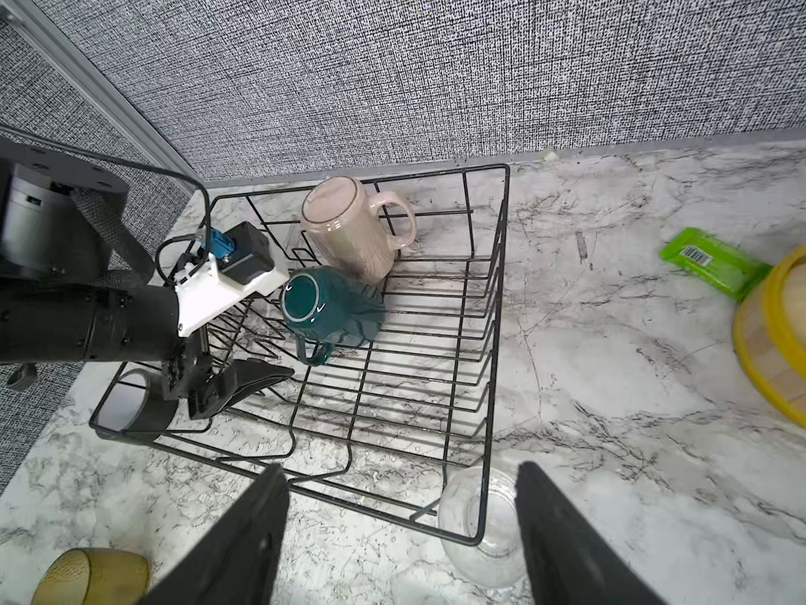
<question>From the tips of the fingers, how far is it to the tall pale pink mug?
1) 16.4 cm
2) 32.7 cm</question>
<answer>2</answer>
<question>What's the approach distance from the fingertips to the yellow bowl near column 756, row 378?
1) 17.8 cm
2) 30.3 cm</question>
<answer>1</answer>
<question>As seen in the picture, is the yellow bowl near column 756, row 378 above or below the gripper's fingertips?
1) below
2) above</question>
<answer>2</answer>
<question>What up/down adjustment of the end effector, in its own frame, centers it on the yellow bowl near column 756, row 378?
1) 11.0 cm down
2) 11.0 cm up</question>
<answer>1</answer>
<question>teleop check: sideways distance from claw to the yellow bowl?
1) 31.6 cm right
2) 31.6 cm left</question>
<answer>1</answer>
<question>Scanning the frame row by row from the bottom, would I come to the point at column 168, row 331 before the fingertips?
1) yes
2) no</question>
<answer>2</answer>
